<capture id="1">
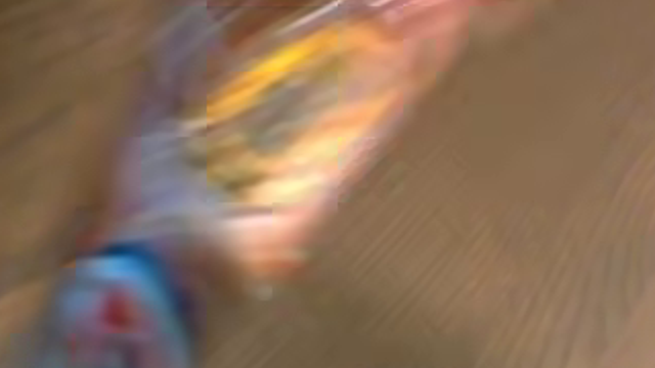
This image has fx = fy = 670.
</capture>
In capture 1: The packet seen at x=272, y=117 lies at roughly 249 mm from the camera.
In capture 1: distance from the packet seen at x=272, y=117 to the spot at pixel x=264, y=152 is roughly 14 mm
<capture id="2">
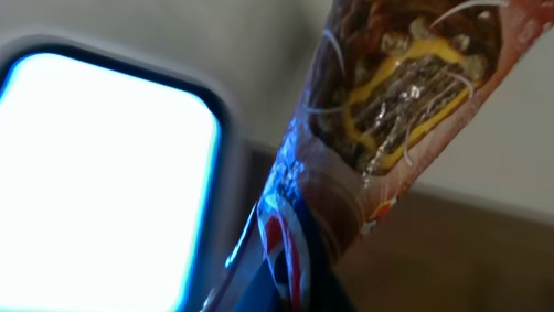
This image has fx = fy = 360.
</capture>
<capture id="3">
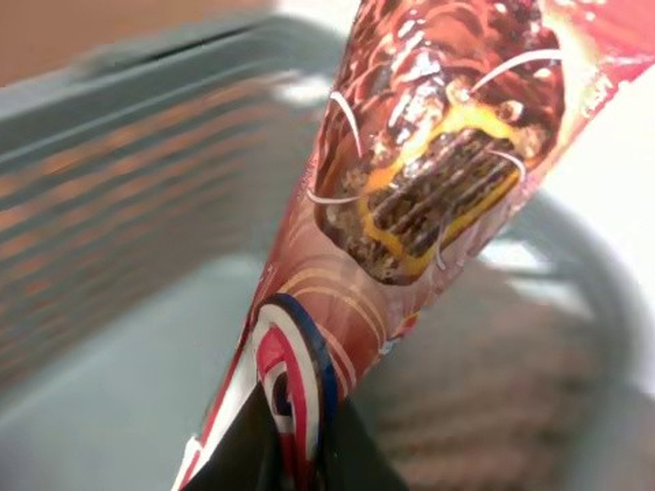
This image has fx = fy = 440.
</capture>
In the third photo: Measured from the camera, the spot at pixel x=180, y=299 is 399 mm away.
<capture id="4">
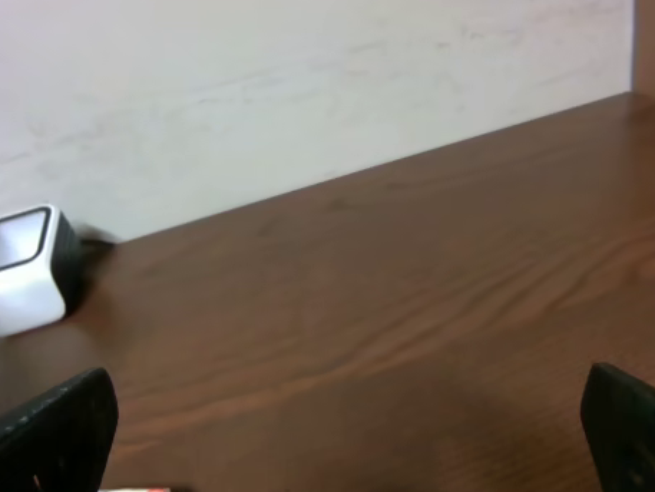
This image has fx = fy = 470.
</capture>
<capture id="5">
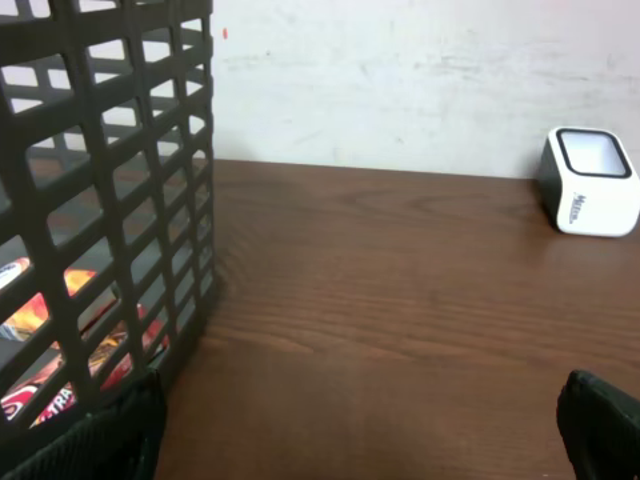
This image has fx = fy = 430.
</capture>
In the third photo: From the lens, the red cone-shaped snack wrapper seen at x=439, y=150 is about 78 mm away.
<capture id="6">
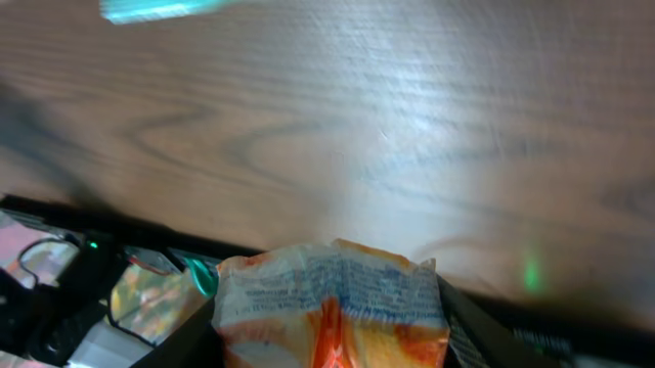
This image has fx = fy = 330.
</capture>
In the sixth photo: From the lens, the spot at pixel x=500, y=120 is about 161 mm away.
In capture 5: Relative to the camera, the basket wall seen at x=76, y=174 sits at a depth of 164 mm.
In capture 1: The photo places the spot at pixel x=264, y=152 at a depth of 244 mm.
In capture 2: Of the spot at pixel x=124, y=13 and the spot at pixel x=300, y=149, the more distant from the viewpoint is the spot at pixel x=124, y=13.
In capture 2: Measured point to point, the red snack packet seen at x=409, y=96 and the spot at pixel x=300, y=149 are 23 mm apart.
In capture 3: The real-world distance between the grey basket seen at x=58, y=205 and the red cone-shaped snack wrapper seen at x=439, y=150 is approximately 222 mm.
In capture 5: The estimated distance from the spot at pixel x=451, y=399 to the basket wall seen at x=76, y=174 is 250 mm.
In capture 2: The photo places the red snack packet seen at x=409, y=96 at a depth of 65 mm.
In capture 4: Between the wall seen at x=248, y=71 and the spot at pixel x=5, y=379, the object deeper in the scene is the wall seen at x=248, y=71.
